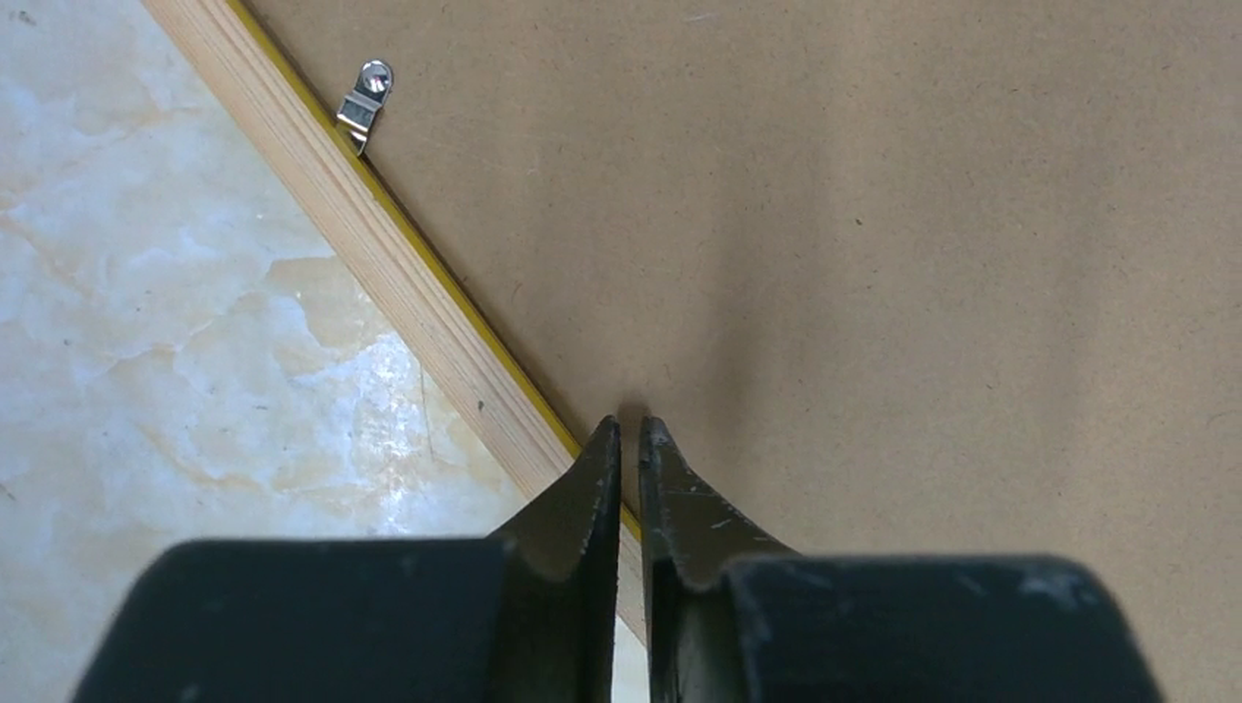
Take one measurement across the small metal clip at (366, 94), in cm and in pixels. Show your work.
Real size ~ 1.8 cm
Edge pixels: (348, 135), (381, 62)
Apparent size = sqrt((381 - 348)**2 + (135 - 62)**2) = 80 px
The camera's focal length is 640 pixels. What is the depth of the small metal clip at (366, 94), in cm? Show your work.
Distance = focal length * real size / apparent size = 640 * 1.8 / 80 = 14.4 cm
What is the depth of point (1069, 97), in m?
0.141
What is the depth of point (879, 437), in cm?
15.7
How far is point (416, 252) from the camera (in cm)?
14.7
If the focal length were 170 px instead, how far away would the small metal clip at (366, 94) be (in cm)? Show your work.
Distance = focal length * real size / apparent size = 170 * 1.8 / 80 = 3.8 cm
